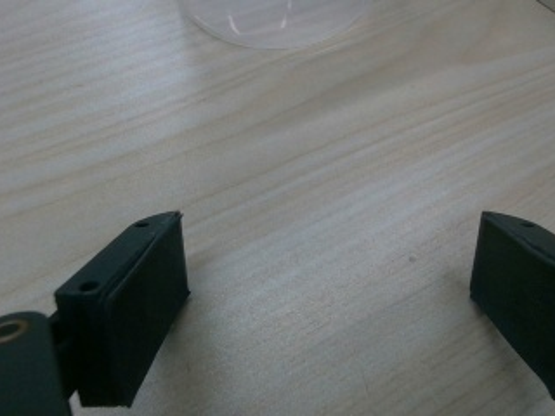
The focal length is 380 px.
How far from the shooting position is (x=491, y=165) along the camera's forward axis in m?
0.12

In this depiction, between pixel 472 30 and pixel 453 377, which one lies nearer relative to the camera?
pixel 453 377

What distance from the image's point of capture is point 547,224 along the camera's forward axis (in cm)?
11.0

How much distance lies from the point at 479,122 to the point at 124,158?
0.406 feet

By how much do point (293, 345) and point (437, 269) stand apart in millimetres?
46

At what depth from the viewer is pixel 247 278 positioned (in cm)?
10.6

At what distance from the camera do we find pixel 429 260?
10.6cm

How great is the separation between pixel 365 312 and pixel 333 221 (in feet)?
0.09

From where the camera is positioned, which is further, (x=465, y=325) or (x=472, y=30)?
(x=472, y=30)

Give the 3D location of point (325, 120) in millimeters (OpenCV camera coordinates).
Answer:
(17, -31, 133)

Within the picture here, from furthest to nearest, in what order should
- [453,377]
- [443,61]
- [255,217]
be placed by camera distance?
[443,61] > [255,217] > [453,377]

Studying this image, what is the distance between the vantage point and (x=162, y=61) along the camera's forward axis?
0.490ft

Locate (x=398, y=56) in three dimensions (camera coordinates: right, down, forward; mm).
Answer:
(48, -61, 148)

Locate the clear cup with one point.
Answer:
[271,18]

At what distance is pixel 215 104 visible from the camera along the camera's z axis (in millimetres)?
138

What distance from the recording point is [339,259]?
10.7 centimetres

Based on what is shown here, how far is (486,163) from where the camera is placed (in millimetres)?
121

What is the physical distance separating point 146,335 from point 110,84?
0.352 feet
